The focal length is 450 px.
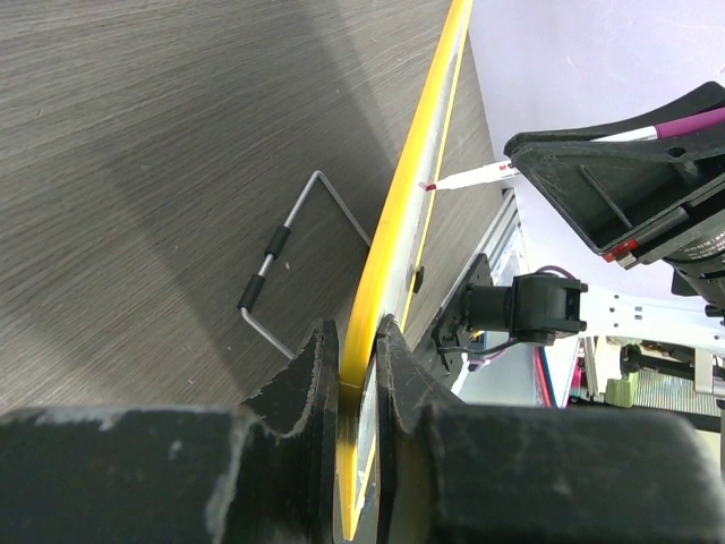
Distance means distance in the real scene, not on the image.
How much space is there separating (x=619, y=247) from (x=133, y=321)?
28.4 cm

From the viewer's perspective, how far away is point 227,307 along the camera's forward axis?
30.3 centimetres

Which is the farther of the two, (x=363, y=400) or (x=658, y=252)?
(x=658, y=252)

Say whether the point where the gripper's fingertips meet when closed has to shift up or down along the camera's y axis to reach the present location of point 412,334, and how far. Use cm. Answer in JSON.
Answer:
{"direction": "down", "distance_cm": 5.1}

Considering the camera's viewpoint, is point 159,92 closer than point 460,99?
Yes

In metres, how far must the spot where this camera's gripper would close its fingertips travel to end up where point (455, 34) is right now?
0.140

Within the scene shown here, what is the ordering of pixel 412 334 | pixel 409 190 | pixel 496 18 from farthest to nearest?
1. pixel 496 18
2. pixel 412 334
3. pixel 409 190

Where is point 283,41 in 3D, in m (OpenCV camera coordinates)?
(-0.062, -0.182, 0.345)

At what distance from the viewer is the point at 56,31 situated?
21.8cm

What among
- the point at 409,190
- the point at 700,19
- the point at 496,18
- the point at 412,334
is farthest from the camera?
the point at 496,18

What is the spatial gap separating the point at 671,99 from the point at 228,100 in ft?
2.031

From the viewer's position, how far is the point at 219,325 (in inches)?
11.71

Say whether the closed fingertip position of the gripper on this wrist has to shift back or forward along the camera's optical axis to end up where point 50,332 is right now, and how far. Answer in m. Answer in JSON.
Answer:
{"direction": "forward", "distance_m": 0.067}

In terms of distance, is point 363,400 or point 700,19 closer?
point 363,400

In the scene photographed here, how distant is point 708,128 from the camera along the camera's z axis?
228 mm

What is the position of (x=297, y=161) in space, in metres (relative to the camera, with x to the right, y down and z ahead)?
(-0.053, -0.091, 0.358)

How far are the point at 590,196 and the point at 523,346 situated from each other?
67.1cm

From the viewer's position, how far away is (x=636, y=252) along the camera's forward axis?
0.849ft

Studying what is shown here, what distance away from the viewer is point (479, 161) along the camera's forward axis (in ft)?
2.251

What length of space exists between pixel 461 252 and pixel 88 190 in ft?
1.602

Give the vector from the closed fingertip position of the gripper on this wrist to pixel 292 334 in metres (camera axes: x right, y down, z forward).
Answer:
(-0.053, 0.030, 0.205)

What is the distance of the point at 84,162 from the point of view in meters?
0.229

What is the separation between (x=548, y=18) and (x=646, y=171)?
512mm

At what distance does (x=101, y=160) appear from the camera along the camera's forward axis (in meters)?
0.236

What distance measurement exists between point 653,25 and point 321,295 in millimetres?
577

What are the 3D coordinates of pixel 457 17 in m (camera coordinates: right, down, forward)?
(0.043, -0.119, 0.204)

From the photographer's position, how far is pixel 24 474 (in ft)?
0.102
